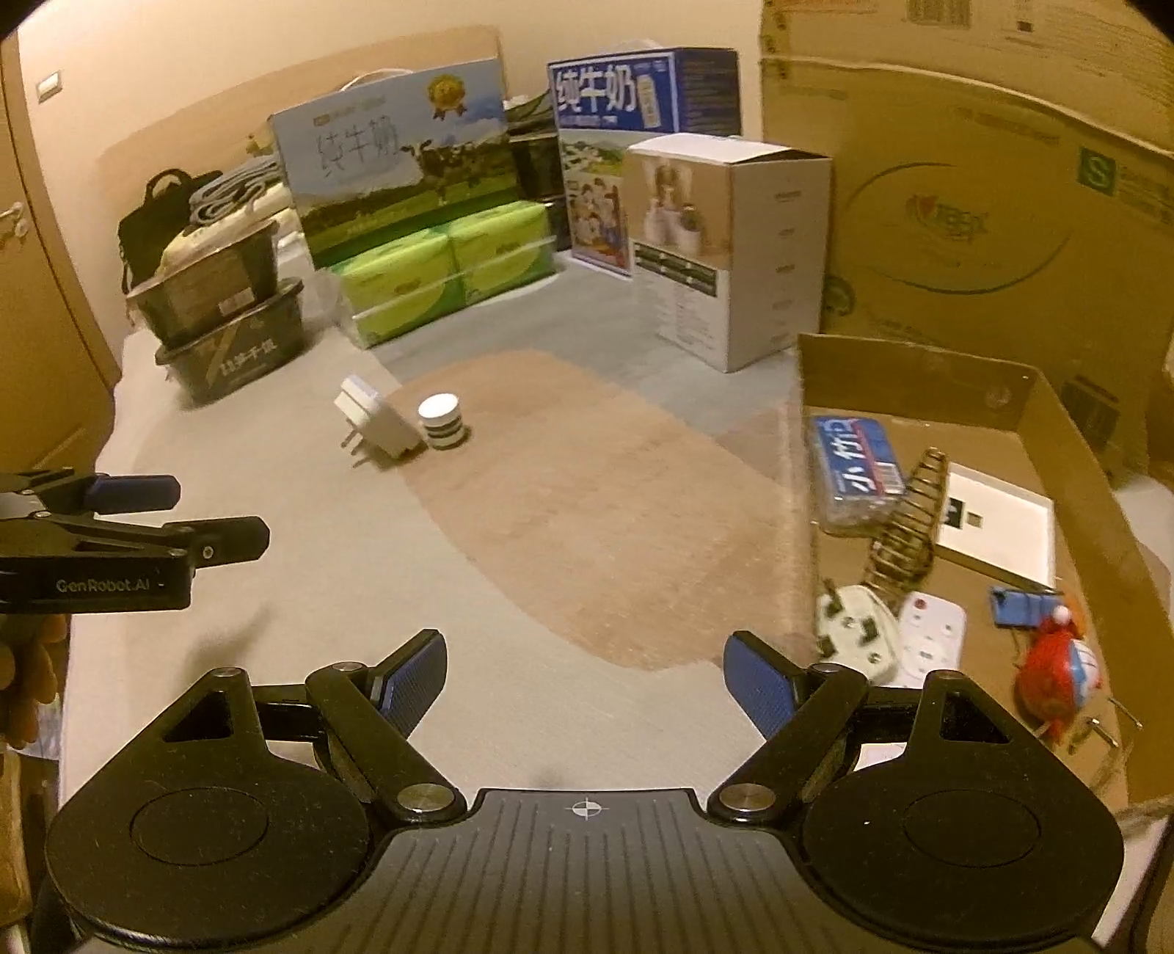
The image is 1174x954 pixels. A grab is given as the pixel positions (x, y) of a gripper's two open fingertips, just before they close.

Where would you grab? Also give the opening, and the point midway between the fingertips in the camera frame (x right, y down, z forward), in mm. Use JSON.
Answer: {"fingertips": [[338, 459], [396, 396]], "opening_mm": 77, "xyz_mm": [-162, -62, 388]}

